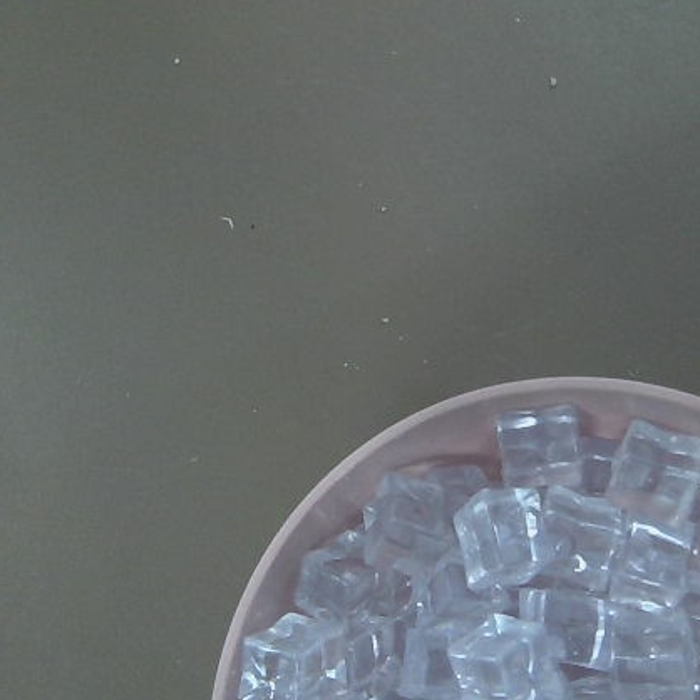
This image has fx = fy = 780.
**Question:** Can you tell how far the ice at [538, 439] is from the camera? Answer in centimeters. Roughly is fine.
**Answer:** 24 centimeters

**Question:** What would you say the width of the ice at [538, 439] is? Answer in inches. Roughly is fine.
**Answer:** 1 inch

